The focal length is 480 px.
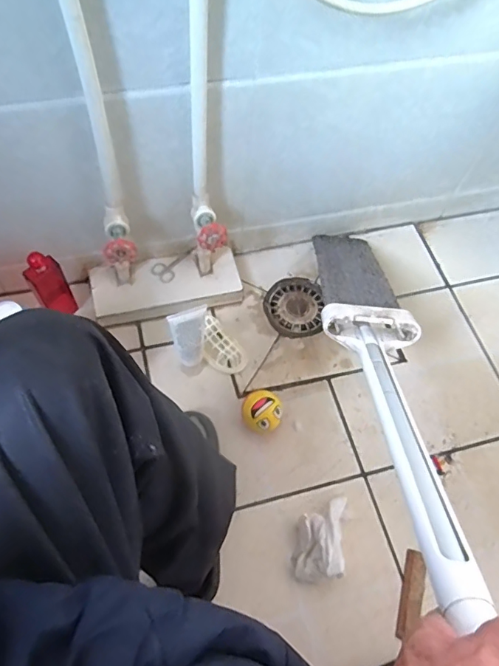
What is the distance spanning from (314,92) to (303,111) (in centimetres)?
3.1

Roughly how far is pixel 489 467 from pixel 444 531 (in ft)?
1.633

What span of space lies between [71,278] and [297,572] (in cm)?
61.9

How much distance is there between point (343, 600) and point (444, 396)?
371 mm

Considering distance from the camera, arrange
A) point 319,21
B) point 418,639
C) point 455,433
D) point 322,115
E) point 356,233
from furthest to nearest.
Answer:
point 356,233, point 455,433, point 322,115, point 319,21, point 418,639

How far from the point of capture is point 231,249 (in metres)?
0.934

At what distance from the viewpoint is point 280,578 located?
0.683 m

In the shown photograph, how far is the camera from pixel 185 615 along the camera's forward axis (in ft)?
0.883

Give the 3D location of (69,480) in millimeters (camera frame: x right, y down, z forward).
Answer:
(-124, 101, 329)

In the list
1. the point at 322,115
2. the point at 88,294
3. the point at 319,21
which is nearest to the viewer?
the point at 319,21

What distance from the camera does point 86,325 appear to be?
1.197 ft

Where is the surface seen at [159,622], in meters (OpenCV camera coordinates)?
(-0.049, 0.157, 0.261)

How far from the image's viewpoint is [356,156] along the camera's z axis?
816 mm

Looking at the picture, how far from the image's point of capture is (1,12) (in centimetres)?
51.0

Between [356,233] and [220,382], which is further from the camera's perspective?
[356,233]

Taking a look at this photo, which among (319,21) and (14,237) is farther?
(14,237)

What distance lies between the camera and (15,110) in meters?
0.588

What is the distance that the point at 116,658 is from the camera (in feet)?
0.798

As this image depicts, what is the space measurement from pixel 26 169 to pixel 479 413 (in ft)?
2.658

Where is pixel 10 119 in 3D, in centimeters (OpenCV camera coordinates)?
(-29.8, -26.5, 59.8)

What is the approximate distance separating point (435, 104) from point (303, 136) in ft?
0.721

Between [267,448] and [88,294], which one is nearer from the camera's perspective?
[267,448]

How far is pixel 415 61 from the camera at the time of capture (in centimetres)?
69.0
